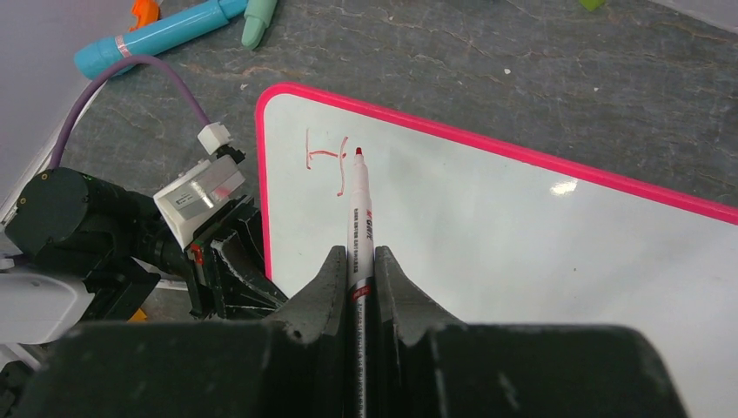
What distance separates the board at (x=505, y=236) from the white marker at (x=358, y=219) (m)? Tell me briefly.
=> The distance is about 0.11 m.
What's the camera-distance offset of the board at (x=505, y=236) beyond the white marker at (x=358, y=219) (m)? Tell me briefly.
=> Depth difference is 0.07 m.
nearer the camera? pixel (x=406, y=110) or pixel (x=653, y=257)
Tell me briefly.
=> It looks like pixel (x=653, y=257) is nearer.
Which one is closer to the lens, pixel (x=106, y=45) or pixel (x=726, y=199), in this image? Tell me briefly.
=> The closer one is pixel (x=726, y=199).
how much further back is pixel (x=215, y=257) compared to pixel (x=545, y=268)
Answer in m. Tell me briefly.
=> 0.07 m.
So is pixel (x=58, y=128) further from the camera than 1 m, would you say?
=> Nope.
